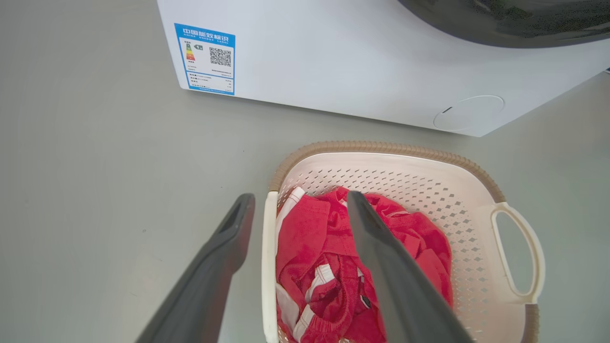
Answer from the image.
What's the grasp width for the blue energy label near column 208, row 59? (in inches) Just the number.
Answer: 2.6
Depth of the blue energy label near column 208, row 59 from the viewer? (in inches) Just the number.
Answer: 11.4
